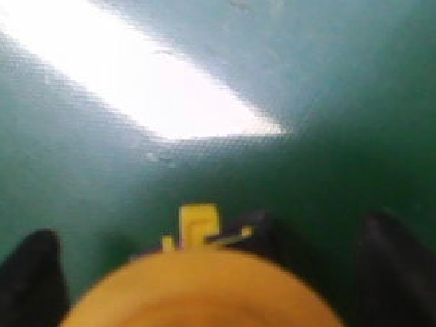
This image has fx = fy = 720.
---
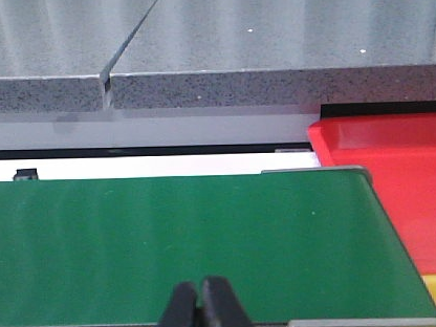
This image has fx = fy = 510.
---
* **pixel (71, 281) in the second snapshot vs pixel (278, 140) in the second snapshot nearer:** pixel (71, 281) in the second snapshot
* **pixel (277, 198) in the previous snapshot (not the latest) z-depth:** 0.15 m
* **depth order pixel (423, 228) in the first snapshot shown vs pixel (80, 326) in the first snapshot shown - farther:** pixel (423, 228) in the first snapshot shown
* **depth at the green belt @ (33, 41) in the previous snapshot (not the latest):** 0.15 m
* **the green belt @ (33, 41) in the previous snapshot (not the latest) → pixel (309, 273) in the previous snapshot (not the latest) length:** 0.08 m
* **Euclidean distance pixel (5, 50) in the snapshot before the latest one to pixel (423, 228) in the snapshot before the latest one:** 0.10 m
